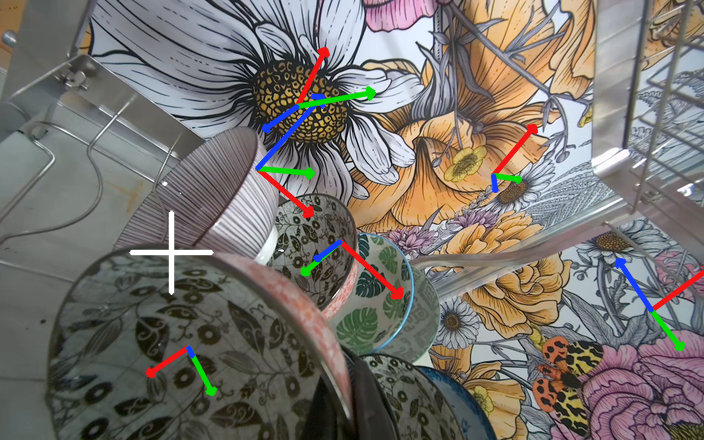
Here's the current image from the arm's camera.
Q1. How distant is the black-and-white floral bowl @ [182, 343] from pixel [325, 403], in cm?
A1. approximately 8.6 centimetres

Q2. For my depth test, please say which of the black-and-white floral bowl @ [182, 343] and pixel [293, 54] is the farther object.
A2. pixel [293, 54]

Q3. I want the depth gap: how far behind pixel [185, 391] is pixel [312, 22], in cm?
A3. approximately 10.3 centimetres

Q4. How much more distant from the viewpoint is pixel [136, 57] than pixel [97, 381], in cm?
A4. approximately 11.9 centimetres

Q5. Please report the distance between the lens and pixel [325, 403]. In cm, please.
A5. approximately 6.8 centimetres

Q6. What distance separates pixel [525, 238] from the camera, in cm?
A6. approximately 58.0 centimetres

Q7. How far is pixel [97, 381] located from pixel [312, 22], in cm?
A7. approximately 27.2 centimetres

